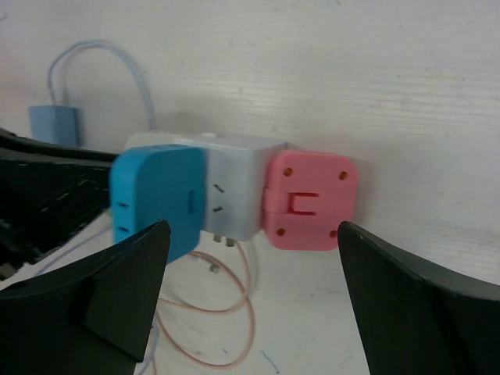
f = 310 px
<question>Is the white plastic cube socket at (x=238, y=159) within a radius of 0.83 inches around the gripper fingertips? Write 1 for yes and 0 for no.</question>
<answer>0</answer>
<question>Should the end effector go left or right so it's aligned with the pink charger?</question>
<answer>Right</answer>
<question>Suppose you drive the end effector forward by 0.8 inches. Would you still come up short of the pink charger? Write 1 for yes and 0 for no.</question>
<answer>1</answer>
